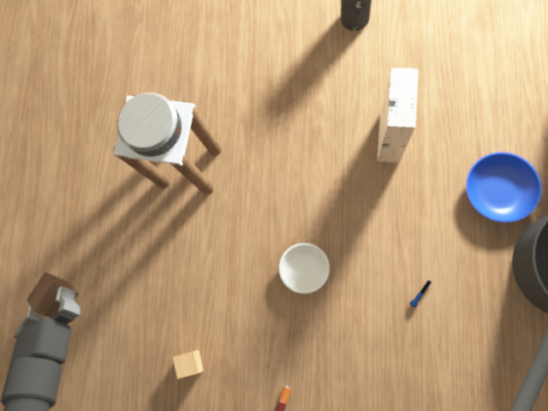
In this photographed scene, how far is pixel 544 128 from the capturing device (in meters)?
0.86

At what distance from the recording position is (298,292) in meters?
0.82

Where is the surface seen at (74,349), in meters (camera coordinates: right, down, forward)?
(-0.342, 0.246, 0.872)

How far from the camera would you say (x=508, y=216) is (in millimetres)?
821

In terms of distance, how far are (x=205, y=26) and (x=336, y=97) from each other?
0.29 metres

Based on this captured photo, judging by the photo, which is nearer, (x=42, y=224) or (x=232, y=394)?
(x=232, y=394)

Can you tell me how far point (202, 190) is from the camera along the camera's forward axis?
86.8cm

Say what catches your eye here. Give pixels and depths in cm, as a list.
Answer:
- battery [283,398]: 80.4 cm
- box [397,115]: 71.2 cm

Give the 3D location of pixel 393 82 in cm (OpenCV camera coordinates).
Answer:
(16.9, -17.4, 72.3)

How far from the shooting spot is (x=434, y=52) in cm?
90.6

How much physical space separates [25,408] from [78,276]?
0.887 ft

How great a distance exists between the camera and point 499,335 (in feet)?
2.62

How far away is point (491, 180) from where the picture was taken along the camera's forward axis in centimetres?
84.6

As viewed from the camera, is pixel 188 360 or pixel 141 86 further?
pixel 141 86

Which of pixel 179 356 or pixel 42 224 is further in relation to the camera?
pixel 42 224

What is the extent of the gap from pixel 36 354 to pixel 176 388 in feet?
0.78

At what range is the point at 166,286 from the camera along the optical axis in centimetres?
87.6

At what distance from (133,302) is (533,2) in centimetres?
87.7
